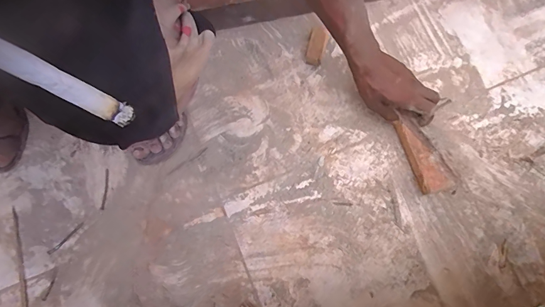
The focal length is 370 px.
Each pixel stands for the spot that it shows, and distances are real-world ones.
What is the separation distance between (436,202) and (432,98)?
181mm

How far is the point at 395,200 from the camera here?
24.64 inches

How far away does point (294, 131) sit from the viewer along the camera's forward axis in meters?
0.654

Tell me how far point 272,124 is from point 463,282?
1.348 ft

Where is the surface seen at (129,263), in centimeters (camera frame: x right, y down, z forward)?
(-23.5, 18.1, 60.6)

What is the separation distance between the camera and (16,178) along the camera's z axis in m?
0.635

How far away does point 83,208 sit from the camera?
625mm

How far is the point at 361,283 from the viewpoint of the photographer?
59.9 centimetres

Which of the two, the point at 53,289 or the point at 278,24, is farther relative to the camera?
the point at 278,24

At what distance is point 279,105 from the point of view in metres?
0.663

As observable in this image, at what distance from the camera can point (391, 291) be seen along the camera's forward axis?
597 millimetres

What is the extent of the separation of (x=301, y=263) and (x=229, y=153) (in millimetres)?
224

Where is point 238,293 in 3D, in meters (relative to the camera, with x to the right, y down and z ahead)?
(-0.054, 0.227, 0.596)

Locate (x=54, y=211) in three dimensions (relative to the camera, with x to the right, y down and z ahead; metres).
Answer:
(-0.370, 0.098, 0.623)

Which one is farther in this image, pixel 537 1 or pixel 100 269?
pixel 537 1

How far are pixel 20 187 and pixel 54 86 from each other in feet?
2.054

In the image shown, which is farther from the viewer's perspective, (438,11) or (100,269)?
(438,11)

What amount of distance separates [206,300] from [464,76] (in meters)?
0.596

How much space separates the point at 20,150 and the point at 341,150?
1.820ft

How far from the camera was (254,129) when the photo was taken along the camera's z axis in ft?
2.152

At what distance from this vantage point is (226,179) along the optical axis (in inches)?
25.20
